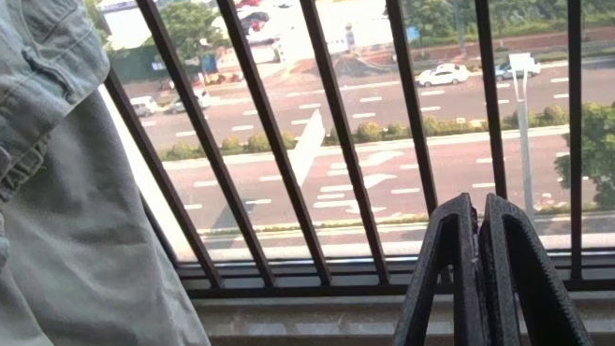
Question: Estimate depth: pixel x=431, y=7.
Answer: 82.1 cm

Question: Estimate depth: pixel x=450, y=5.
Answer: 81.3 cm

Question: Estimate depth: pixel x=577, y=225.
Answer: 94.3 cm

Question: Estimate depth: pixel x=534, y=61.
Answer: 81.9 cm

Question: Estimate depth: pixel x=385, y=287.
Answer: 104.8 cm

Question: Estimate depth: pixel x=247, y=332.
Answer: 105.5 cm

